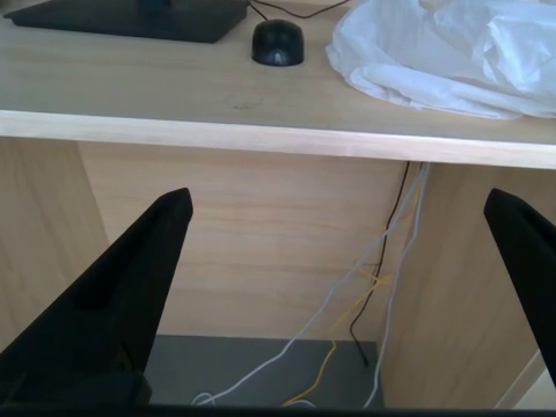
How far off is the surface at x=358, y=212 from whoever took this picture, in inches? It's roughly 36.8 in from the lens.
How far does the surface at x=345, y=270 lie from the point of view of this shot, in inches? Around 41.4 in.
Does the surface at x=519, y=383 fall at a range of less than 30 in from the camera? yes
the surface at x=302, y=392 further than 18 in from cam yes
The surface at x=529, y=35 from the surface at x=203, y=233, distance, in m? Approximately 0.884 m.
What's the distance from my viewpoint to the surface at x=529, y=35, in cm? I'd estimate 22.6 cm.
